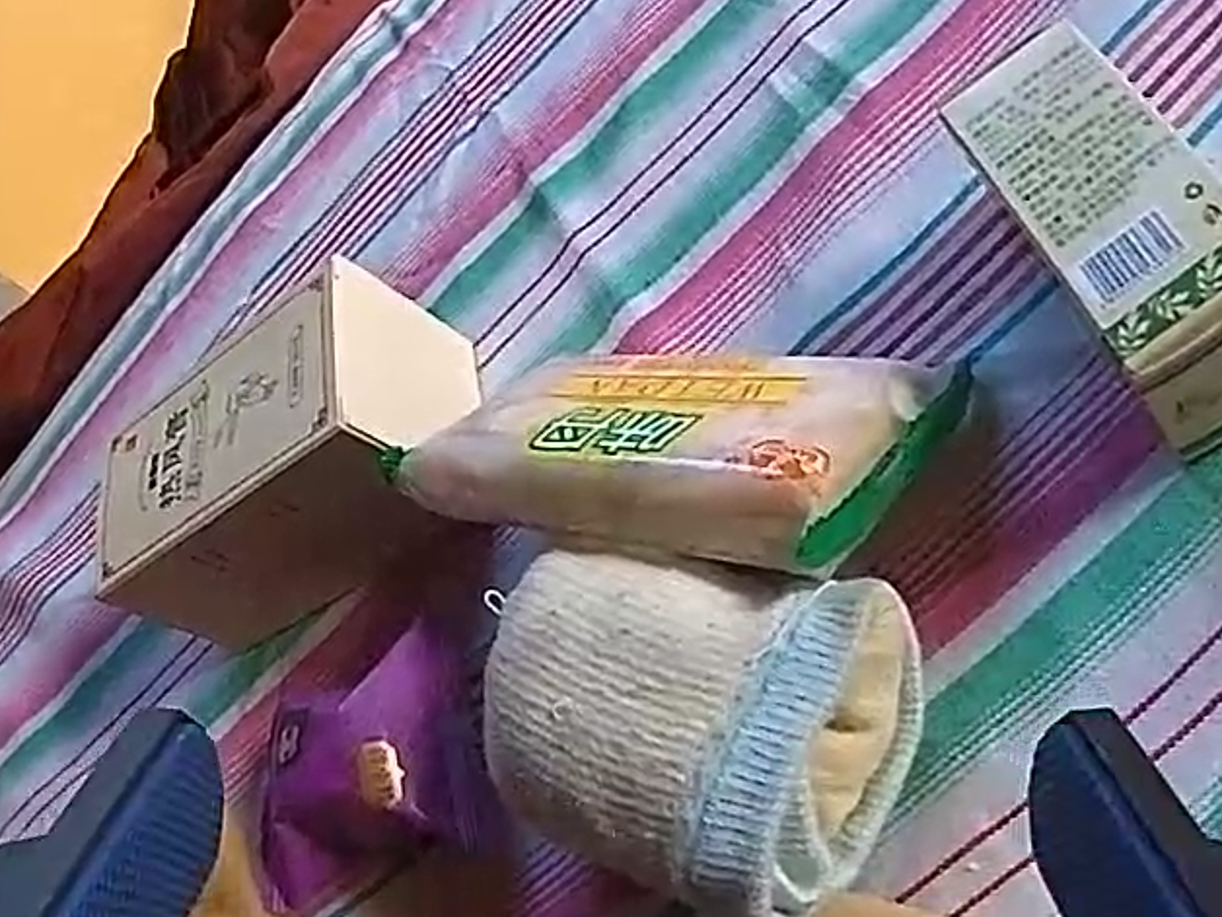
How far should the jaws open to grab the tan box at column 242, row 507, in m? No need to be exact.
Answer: Roughly 0.07 m
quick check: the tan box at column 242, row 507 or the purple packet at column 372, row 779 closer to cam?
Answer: The purple packet
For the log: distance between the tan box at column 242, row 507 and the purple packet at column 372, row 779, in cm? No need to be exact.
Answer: Roughly 7 cm
